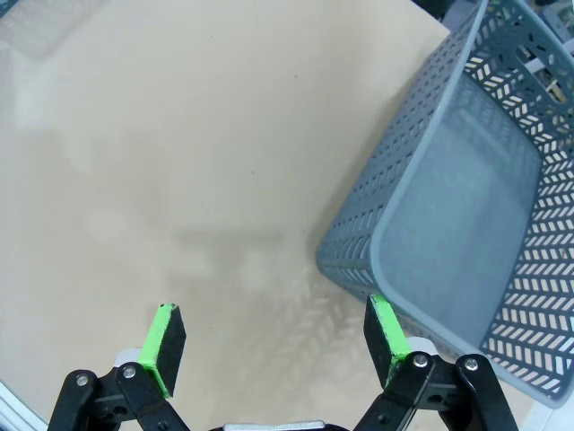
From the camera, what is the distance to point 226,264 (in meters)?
0.241

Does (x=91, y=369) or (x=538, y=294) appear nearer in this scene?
(x=91, y=369)

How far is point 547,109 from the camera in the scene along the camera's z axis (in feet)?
0.889

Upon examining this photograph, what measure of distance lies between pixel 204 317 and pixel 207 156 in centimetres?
12.3

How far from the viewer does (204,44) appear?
10.14 inches

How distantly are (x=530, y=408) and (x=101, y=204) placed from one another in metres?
0.530

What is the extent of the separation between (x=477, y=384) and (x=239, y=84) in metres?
0.264

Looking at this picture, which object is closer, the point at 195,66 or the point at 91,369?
the point at 91,369

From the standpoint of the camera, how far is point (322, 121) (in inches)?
10.61

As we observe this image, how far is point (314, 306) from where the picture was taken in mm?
250

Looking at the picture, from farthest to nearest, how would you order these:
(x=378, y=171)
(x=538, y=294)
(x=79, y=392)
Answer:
(x=538, y=294), (x=378, y=171), (x=79, y=392)

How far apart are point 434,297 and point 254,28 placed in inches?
11.75

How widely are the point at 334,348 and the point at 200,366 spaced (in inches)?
4.19

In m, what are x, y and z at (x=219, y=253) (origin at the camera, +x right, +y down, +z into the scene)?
(-0.051, 0.023, 0.241)

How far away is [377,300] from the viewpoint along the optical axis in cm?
12.4

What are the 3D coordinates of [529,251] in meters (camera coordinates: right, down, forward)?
(0.262, 0.031, 0.285)

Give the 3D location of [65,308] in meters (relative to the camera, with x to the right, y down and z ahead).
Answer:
(-0.176, 0.068, 0.212)

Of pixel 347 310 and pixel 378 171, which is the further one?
pixel 347 310

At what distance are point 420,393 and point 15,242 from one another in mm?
297

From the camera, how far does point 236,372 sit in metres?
0.233

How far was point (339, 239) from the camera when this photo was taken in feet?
0.670

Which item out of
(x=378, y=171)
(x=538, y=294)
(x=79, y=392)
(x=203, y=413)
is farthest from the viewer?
(x=538, y=294)

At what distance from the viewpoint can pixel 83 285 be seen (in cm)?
21.8
